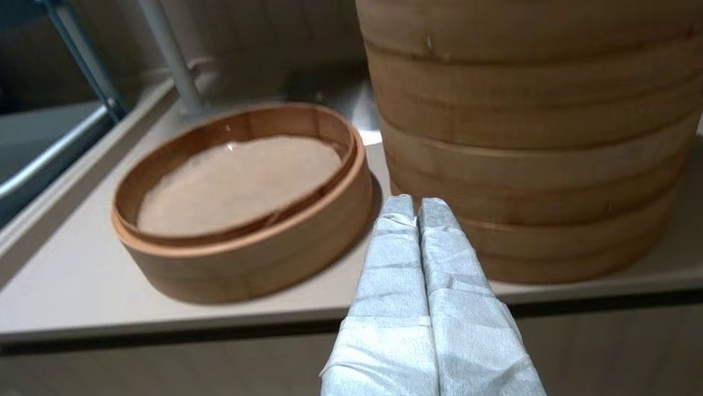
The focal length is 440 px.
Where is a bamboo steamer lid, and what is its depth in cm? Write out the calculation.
Position in the image: (235, 262)
Opposite edges: (129, 252), (364, 157)
Span in pixels = √((364 - 129)² + (252 - 157)²) = 253 px
True span ≈ 23.3 cm
Distance = focal length · true span / span in pixels = 440 · 23.3 / 253 = 40.5 cm
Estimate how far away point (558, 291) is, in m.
0.362
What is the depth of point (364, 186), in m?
0.440
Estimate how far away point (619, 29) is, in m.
0.238
